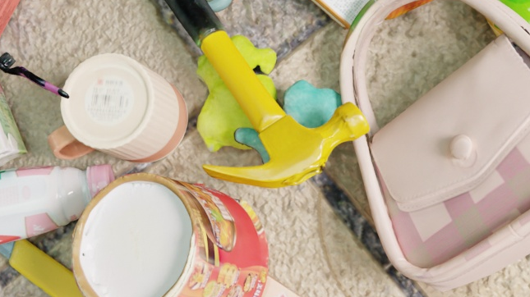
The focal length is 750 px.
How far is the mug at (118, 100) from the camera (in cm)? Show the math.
Edges: (49, 135), (184, 135)
True size ~ 11.6 cm
Size in the image = 184 - 49 = 135 px
Distance = focal length * true size / size in the image = 750 * 11.6 / 135 = 64.4 cm
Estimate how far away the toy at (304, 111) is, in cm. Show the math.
Edges: (253, 149), (330, 88)
True size ~ 8.4 cm
Size in the image = sqrt((330 - 253)**2 + (149 - 88)**2) = 98 px
Distance = focal length * true size / size in the image = 750 * 8.4 / 98 = 64.3 cm
